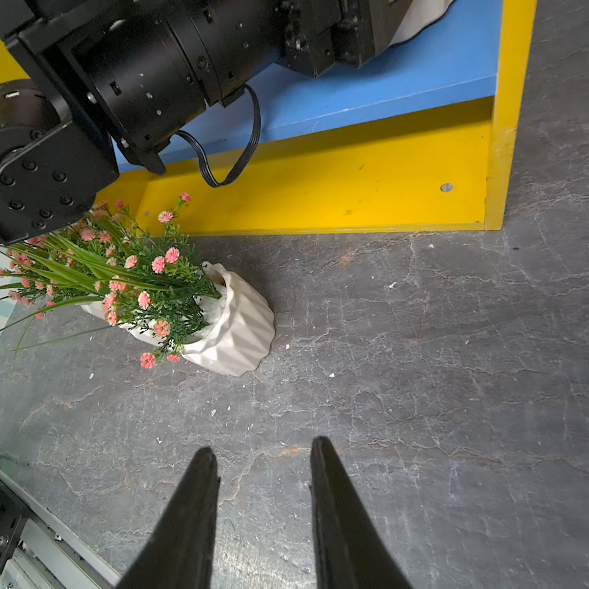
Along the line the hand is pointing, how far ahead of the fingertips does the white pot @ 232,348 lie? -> About 182 mm
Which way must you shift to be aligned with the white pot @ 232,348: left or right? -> Left
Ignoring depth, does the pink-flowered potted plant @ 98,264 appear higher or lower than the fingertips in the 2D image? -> Higher
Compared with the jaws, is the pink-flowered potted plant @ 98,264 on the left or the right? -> Left
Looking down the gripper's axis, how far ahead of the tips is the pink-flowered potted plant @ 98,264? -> About 177 mm
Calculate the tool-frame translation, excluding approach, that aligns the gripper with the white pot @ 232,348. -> 23 mm to the left, 94 mm down
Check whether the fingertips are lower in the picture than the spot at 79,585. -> No
